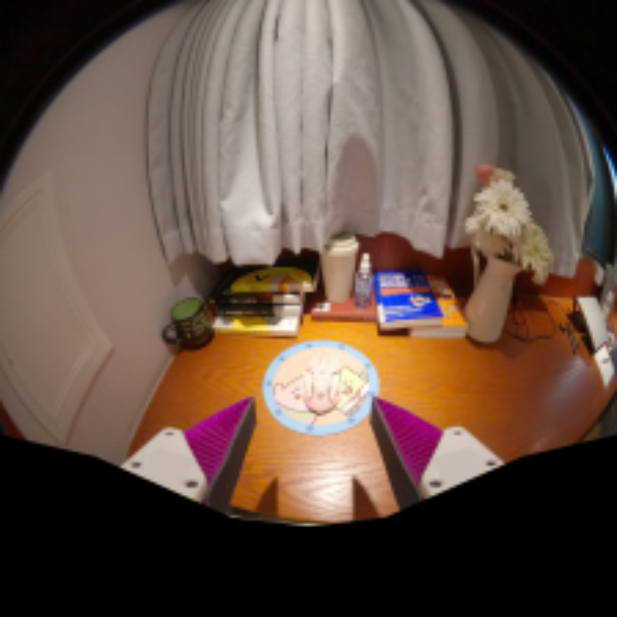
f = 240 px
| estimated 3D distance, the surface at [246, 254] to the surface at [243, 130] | 0.235 m |
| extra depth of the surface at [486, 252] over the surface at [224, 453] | 0.266 m |
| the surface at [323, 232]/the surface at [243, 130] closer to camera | the surface at [243, 130] |
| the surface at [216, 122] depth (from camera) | 0.300 m |
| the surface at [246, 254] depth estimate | 0.420 m |
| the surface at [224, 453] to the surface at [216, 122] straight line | 0.459 m |
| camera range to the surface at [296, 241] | 0.444 m |
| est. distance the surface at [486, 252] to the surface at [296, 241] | 0.371 m |
